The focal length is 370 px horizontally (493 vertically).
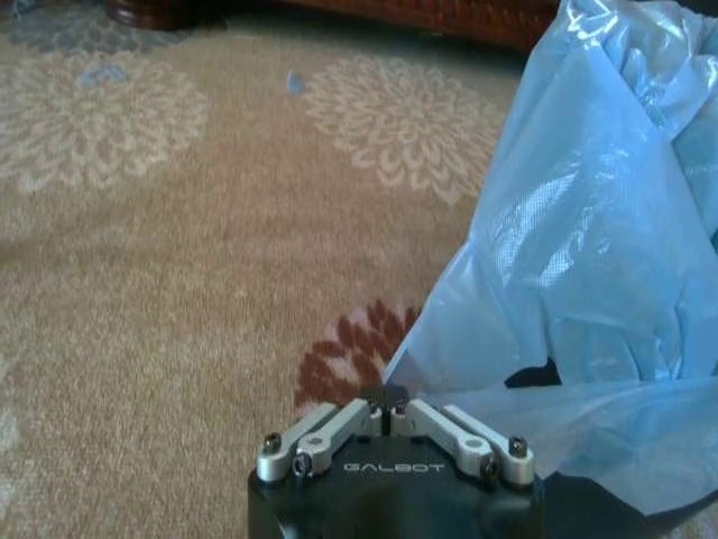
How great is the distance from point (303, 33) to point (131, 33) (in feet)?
1.181

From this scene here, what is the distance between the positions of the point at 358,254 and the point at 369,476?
34.9cm

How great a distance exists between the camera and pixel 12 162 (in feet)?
1.444

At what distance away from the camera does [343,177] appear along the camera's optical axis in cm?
55.8

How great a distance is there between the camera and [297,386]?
34.2cm

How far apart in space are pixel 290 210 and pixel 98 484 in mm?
303

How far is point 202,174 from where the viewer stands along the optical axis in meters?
0.498

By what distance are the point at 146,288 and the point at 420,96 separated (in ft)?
2.016

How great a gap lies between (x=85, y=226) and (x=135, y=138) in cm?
15.3

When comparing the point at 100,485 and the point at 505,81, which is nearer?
the point at 100,485

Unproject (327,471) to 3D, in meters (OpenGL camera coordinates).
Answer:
(-0.013, -0.052, -0.127)

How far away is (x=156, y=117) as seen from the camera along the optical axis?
555 mm

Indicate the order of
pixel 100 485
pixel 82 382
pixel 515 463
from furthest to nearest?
1. pixel 82 382
2. pixel 100 485
3. pixel 515 463

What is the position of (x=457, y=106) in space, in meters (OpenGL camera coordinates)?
(0.201, 0.272, -0.790)

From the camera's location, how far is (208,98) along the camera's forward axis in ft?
2.030

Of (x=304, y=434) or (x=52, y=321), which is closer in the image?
(x=304, y=434)

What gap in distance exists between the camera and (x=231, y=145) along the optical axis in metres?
0.552

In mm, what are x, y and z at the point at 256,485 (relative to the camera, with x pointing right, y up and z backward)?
(-37, -54, -124)

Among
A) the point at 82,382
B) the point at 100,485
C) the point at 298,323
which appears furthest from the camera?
the point at 298,323

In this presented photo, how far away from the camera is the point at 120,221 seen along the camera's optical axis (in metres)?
0.419

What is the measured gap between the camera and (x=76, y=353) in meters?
0.318

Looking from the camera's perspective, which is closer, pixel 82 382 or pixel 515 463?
pixel 515 463

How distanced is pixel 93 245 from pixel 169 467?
0.740 feet
